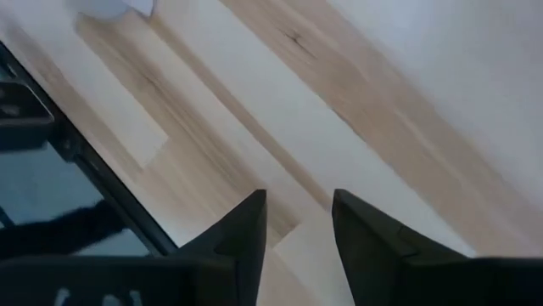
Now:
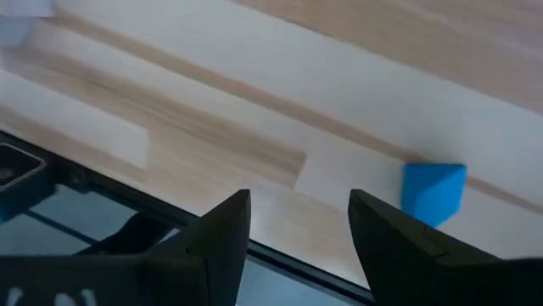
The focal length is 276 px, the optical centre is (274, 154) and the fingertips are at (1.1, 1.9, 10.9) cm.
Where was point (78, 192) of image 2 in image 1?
[61, 157]
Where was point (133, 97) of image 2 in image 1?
[174, 105]
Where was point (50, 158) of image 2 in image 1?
[59, 117]
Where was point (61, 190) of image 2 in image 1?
[48, 148]
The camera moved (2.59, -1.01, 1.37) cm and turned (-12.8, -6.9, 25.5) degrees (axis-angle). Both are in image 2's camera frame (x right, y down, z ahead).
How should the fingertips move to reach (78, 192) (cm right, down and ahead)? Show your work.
In image 1: (61, 157)
Lens distortion: small
Corrected for the turn = (61, 157) rotated by (12.8, 6.9, -25.5) degrees = (118, 176)
Parallax in x = 118 - 78 = 40 px
Pixels from centre = 118 - 274 = -156 px
Depth = (focal length * move right - pixels from centre * move ahead) / parallax = (276 * 2.59 - (-156) * 1.37) / 40 = (714.84 - (-213.72)) / 40 = 928.56 / 40 = 23.2 cm
Right of the camera ~ -16.7 cm
Down from the camera ~ 3.2 cm
From the fingertips = (right, down, depth) - fingertips = (-16.7, 3.2, 23.2) - (1.1, 1.9, 10.9) = (-17.8, 1.3, 12.3) cm
If I closed now, would that point be between the fingertips? no
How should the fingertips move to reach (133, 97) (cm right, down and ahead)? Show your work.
In image 1: (174, 105)
Lens distortion: small
Corrected for the turn = (174, 105) rotated by (12.8, 6.9, -25.5) degrees = (181, 86)
Parallax in x = 181 - 133 = 48 px
Pixels from centre = 181 - 274 = -93 px
Depth = (focal length * move right - pixels from centre * move ahead) / parallax = (276 * 2.59 - (-93) * 1.37) / 48 = (714.84 - (-127.41)) / 48 = 842.25 / 48 = 17.5 cm
Right of the camera = (x - centre x) * depth / focal length = (133 - 274) * 17.5 / 276 = -8.9 cm
Down from the camera = (y - centre y) * depth / focal length = (97 - 154) * 17.5 / 276 = -3.6 cm
From the fingertips = (right, down, depth) - fingertips = (-8.9, -3.6, 17.5) - (1.1, 1.9, 10.9) = (-10.0, -5.5, 6.6) cm
If I closed now, would that point be between the fingertips? no
